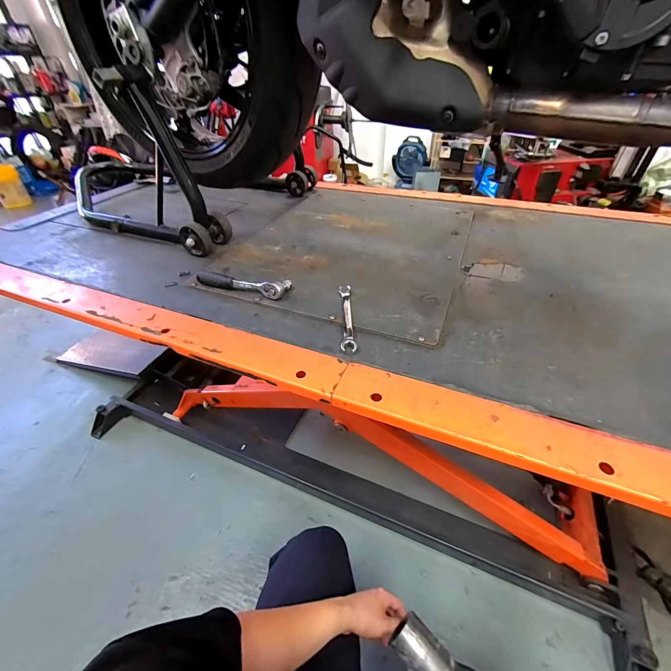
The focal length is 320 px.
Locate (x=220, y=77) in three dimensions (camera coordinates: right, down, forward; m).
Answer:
(-0.227, -0.512, 0.640)

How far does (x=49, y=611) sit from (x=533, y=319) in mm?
1468

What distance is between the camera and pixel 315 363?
1.516 feet

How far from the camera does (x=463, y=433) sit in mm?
371

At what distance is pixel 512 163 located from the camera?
2.143 meters

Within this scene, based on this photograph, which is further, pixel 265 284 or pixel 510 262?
pixel 510 262

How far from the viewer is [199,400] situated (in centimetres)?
127.6

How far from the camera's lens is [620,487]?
0.322 meters

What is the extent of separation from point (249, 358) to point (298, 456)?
82.5 centimetres

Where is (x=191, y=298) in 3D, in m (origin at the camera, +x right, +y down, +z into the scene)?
(-0.277, -0.071, 0.621)

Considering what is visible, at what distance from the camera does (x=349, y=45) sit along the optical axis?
456 millimetres

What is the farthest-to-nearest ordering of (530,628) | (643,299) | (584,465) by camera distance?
(530,628) → (643,299) → (584,465)

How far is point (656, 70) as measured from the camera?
1.277 ft

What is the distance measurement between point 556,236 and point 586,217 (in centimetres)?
15.9

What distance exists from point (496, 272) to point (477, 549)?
0.830 m

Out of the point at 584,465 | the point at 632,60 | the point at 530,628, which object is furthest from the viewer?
the point at 530,628

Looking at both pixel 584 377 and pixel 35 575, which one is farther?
pixel 35 575

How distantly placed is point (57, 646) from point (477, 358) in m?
1.362

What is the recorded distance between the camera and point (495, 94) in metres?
0.468

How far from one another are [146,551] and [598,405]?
1.287 m

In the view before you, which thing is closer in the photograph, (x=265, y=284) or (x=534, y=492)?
(x=265, y=284)

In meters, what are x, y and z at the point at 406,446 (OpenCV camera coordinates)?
(0.192, 0.301, 0.873)

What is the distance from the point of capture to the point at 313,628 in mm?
512
